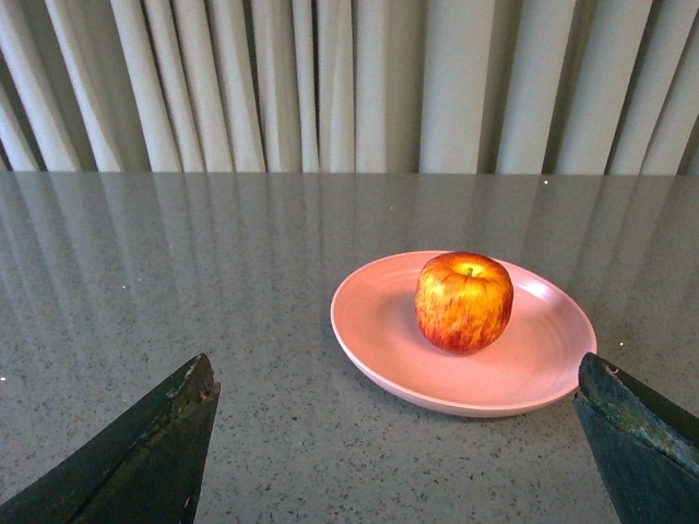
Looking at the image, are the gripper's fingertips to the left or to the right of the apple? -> left
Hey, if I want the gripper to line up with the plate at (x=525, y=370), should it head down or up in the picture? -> down
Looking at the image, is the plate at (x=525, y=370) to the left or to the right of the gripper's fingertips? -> right
